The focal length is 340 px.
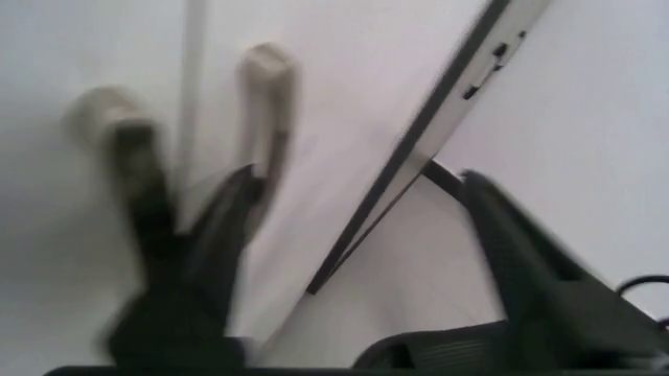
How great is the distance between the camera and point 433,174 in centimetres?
139.4

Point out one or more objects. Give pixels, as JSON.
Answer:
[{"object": "handle", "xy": [266, 77]}]

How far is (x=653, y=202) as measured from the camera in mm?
923
